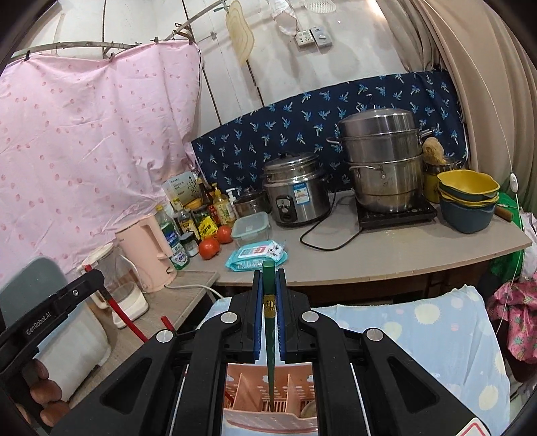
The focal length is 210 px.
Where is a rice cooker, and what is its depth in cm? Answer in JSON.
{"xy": [293, 180], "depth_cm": 74.1}
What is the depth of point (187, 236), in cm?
84.6
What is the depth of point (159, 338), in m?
0.060
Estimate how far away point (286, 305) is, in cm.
8.7
